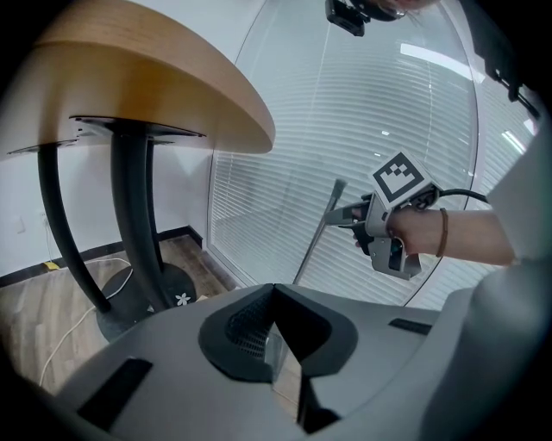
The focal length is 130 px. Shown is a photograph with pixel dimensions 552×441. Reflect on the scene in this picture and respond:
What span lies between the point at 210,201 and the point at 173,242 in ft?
1.619

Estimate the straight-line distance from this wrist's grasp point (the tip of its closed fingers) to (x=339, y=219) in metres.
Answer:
0.163

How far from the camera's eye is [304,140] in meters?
0.382

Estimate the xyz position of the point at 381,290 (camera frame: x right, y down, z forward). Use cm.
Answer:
(34.2, 22.7, 31.8)

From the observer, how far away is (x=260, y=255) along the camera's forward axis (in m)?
0.602

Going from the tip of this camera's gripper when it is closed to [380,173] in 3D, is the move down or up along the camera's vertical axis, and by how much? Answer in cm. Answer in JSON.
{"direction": "up", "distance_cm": 11.5}

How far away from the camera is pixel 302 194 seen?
42.6 cm

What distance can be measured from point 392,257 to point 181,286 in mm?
882

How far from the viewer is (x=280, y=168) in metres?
0.452

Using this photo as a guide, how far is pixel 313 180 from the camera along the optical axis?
394 millimetres

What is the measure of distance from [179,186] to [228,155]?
1.621 feet

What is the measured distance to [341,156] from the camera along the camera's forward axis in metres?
0.332

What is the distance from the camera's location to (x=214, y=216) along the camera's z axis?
0.767 meters

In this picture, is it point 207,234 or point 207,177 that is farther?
point 207,234

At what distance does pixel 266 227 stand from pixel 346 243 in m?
0.311

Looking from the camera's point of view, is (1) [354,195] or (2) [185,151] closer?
(1) [354,195]

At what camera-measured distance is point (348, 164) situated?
1.068 ft

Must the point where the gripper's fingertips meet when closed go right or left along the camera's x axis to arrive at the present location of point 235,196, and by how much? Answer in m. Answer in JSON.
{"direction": "left", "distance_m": 0.202}

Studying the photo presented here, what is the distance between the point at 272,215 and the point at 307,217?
144mm

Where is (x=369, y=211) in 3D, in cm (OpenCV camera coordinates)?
(12.4, -1.2, 14.9)

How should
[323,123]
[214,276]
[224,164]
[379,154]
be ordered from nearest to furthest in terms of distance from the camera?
[379,154], [323,123], [224,164], [214,276]

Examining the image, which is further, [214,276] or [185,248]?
[185,248]

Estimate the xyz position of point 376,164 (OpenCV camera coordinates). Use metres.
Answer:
(0.272, -0.152, 0.281)

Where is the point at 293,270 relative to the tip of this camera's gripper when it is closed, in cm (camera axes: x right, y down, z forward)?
(6.7, 15.2, 39.4)

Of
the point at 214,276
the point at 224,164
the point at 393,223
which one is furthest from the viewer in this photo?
the point at 214,276

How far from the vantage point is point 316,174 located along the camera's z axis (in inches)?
15.17

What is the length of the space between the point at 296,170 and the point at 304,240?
0.806 ft
